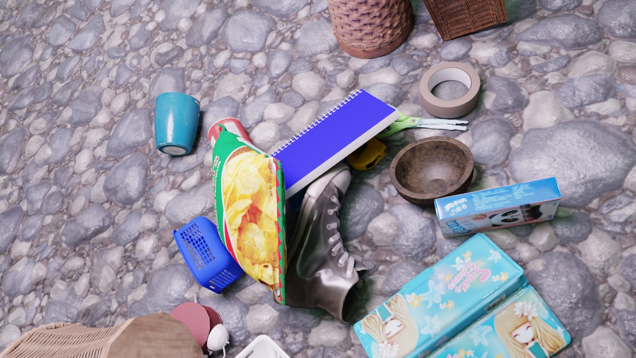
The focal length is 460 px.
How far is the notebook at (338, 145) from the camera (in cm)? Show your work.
Edge pixels: (285, 191), (396, 108)
Physical span ≈ 22.6 cm
Span in pixels = √((396 − 285)² + (191 − 108)²) = 139 px
Depth = focal length × physical span ÷ span in pixels = 460 × 22.6 ÷ 139 = 74.8 cm
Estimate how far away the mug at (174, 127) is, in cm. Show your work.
Edge pixels: (176, 92), (176, 155)
Physical span ≈ 12.5 cm
Span in pixels = 155 − 92 = 63 px
Depth = focal length × physical span ÷ span in pixels = 460 × 12.5 ÷ 63 = 91.3 cm
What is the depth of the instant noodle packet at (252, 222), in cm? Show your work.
Edge pixels: (224, 119), (284, 304)
Physical span ≈ 28.3 cm
Span in pixels = √((284 − 224)² + (304 − 119)²) = 194 px
Depth = focal length × physical span ÷ span in pixels = 460 × 28.3 ÷ 194 = 67.1 cm
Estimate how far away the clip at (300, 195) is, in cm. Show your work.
Edge pixels: (286, 210), (347, 164)
Physical span ≈ 12.3 cm
Span in pixels = √((347 − 286)² + (210 − 164)²) = 76 px
Depth = focal length × physical span ÷ span in pixels = 460 × 12.3 ÷ 76 = 74.4 cm
